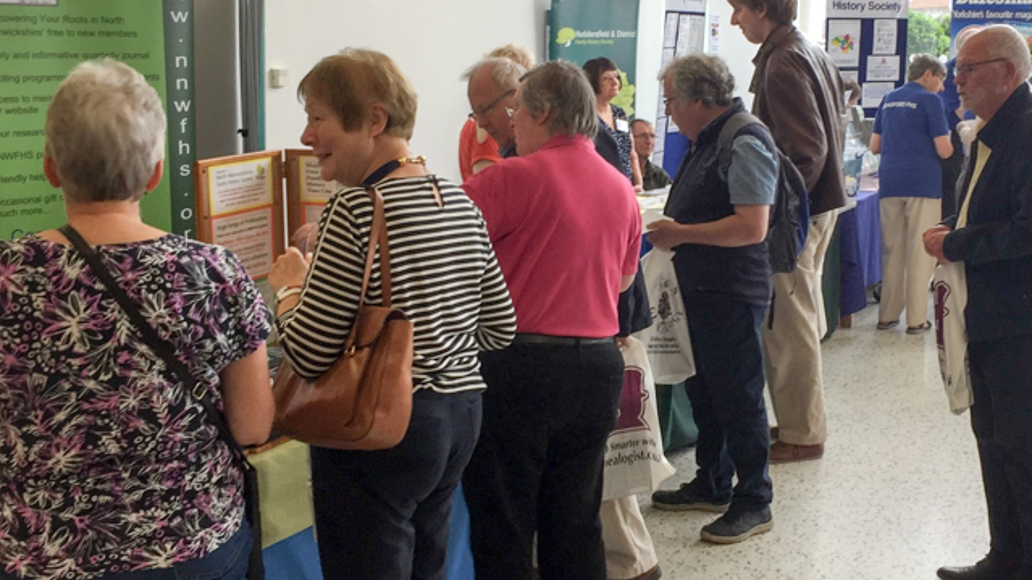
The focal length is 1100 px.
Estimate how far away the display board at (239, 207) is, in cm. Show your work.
Endpoints: (253, 152), (253, 280)
Physical size ≈ 32.1 cm
Size in the image = 280 − 152 = 128 px
Depth = focal length × physical size ÷ size in the image = 1100 × 32.1 ÷ 128 = 275.9 cm
